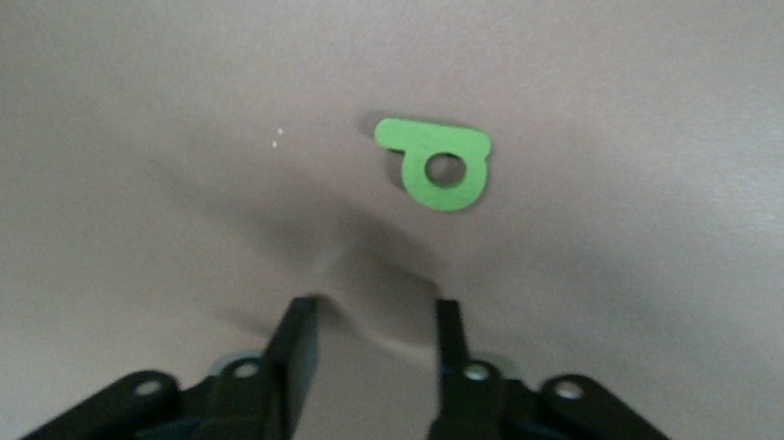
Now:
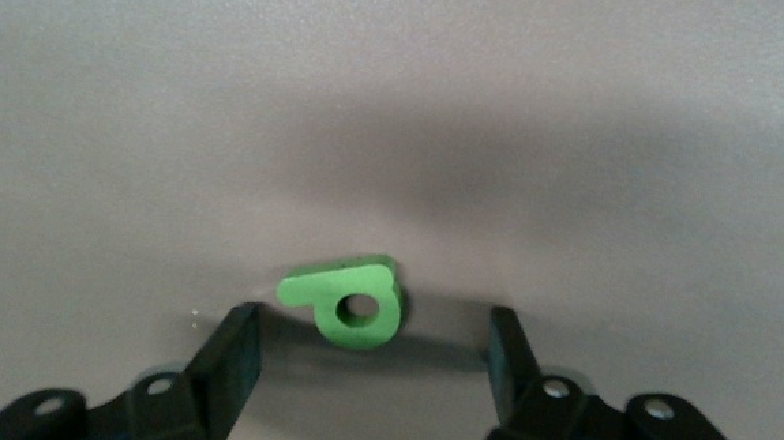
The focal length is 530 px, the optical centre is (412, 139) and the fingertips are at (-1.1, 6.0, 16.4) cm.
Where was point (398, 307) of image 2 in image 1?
[485, 177]
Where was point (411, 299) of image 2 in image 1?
[492, 178]
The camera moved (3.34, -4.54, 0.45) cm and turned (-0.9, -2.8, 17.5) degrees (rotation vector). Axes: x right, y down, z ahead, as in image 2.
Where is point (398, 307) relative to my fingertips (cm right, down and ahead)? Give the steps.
In image 1: (485, 177)
Lens distortion: small
With the camera's turn undone = (485, 177) rotated by (0.9, 2.8, -17.5) degrees = (518, 141)
Disparity in y = 141 - 307 = -166 px
Pixels from centre = 141 - 139 = 2 px
Depth = (focal length · move down - pixels from centre · move ahead) / disparity = (530 · (-4.54) - 2 · 0.45) / (-166) = (-2406.2 - 0.9) / (-166) = -2407.1 / (-166) = 14.5 cm
Right of the camera = (x - centre x) · depth / focal length = (398 - 412) · 14.5 / 530 = -0.4 cm
Down from the camera = (y - centre y) · depth / focal length = (307 - 139) · 14.5 / 530 = 4.6 cm
Offset = (right, down, depth) - fingertips = (-0.4, 4.6, 14.5) - (-1.1, 6.0, 16.4) = (0.7, -1.4, -1.9) cm
Is that point where the fingertips would close? maybe
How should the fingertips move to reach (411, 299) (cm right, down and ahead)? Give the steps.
In image 1: (492, 178)
Lens distortion: small
With the camera's turn undone = (492, 178) rotated by (0.9, 2.8, -17.5) degrees = (525, 140)
Disparity in y = 140 - 299 = -159 px
Pixels from centre = 140 - 139 = 1 px
Depth = (focal length · move down - pixels from centre · move ahead) / disparity = (530 · (-4.54) - 1 · 0.45) / (-159) = (-2406.2 - 0.45) / (-159) = -2406.65 / (-159) = 15.1 cm
Right of the camera = (x - centre x) · depth / focal length = (411 - 412) · 15.1 / 530 = 0.0 cm
Down from the camera = (y - centre y) · depth / focal length = (299 - 139) · 15.1 / 530 = 4.6 cm
Offset = (right, down, depth) - fingertips = (0.0, 4.6, 15.1) - (-1.1, 6.0, 16.4) = (1.1, -1.4, -1.3) cm
Is that point where the fingertips would close? maybe
